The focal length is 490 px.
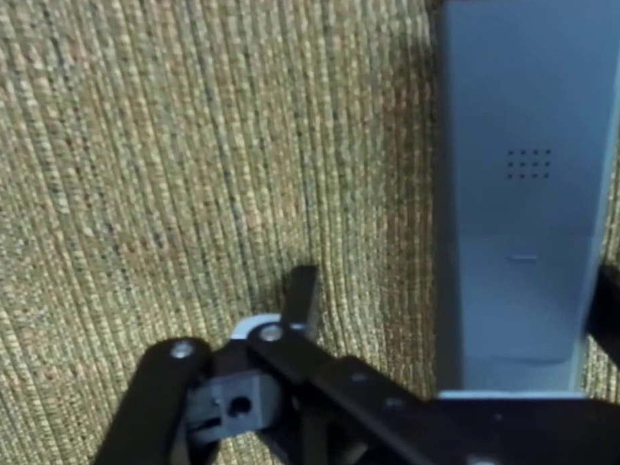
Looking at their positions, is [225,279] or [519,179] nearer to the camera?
[519,179]

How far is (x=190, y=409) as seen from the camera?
0.10m

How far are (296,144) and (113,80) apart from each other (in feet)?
0.15

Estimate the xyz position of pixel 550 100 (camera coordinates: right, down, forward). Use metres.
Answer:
(0.057, -0.031, 0.113)

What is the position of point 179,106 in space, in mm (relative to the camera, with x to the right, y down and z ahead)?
(-32, -31, 127)

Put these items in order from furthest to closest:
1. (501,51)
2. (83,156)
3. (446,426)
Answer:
(83,156), (501,51), (446,426)

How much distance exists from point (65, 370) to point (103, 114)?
7.5 centimetres

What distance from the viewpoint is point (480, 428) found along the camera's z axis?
84mm

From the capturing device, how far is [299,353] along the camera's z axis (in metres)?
0.11

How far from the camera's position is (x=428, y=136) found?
0.12 metres

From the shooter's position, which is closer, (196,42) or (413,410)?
(413,410)

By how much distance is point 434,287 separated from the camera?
139 mm

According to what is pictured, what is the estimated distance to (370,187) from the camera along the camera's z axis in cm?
13.1

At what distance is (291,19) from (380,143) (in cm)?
3.7

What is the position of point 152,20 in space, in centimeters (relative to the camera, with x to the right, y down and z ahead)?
(-3.7, -5.0, 12.0)

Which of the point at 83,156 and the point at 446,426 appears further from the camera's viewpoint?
the point at 83,156

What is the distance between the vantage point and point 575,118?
0.371 feet

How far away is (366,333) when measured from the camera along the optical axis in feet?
0.47

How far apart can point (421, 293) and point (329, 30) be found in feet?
0.24

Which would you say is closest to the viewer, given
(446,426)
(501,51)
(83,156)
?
(446,426)

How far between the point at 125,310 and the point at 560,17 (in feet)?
0.44

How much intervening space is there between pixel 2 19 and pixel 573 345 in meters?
0.17

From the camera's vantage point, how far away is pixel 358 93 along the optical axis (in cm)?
12.4
